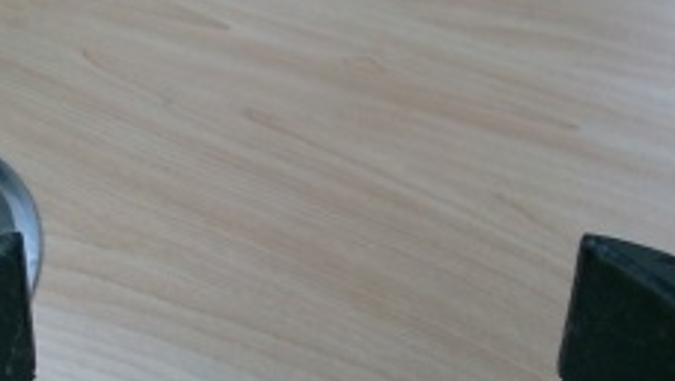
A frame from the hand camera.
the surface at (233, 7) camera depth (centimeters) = 34.6
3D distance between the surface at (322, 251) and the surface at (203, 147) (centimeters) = 7.3
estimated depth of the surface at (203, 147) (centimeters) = 28.0
